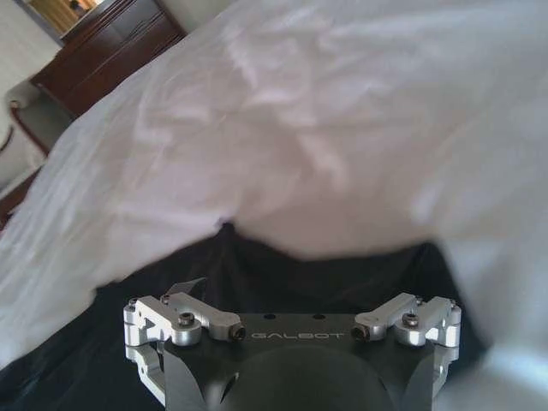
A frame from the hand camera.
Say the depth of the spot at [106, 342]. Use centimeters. Around 30.4cm.
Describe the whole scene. A silver and black gripper is at the bottom of the view, in front of a piece of black fabric. Wrinkled white cloth that looks like bedding fills most of the scene. Dark reddish-brown wooden furniture and part of what looks like a chair are in the upper left.
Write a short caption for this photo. A robotic gripper hovers by black fabric lying on rumpled white cloth.
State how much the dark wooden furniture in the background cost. The photo doesn't show what the furniture cost, so I can't tell.
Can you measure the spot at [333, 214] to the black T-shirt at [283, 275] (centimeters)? Estimated: 6.3cm.
